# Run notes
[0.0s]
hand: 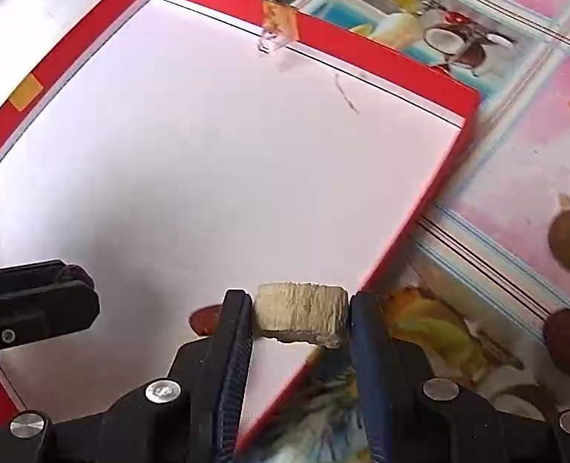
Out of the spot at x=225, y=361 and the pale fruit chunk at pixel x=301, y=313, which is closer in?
spot at x=225, y=361

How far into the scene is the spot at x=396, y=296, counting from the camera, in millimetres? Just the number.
189

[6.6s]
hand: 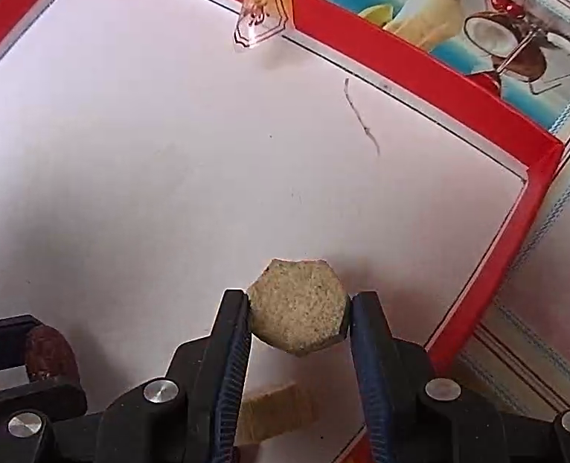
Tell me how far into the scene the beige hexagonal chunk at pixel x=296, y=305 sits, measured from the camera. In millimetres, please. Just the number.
115

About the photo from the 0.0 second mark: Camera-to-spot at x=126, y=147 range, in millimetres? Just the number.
251

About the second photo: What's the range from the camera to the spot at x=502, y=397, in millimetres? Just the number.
128

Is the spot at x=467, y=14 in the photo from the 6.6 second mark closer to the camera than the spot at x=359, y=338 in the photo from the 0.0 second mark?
no

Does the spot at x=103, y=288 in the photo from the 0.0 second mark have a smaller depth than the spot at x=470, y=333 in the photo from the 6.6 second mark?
no

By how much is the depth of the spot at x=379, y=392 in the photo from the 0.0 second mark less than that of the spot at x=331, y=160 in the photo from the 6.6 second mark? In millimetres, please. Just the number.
76

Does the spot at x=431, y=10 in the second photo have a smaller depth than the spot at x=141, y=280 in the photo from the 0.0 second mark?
yes

